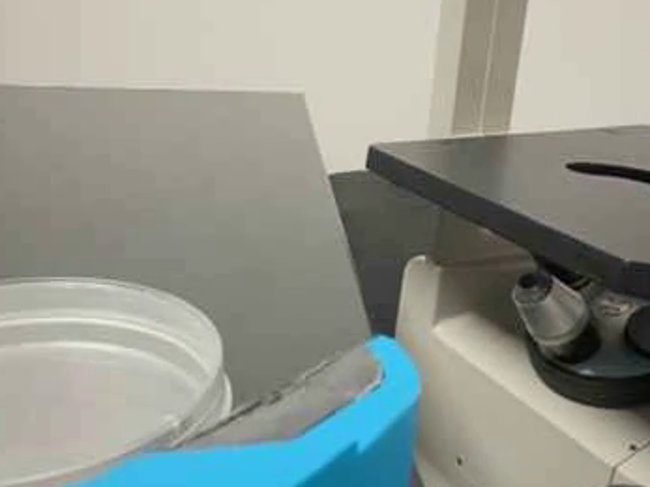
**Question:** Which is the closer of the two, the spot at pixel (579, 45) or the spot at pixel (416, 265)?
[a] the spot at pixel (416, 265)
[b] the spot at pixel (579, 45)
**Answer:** [a]

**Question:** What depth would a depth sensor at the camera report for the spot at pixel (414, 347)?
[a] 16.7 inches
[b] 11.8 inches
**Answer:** [a]

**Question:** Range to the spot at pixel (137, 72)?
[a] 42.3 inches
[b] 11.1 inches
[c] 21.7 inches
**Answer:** [a]

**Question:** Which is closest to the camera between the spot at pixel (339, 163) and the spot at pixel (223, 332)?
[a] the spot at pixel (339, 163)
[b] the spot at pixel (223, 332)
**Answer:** [b]

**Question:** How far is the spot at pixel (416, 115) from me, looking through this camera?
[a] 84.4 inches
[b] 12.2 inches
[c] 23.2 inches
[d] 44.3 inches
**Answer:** [d]

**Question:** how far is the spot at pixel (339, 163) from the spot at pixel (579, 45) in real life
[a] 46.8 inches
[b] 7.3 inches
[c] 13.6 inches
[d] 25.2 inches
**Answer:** [c]

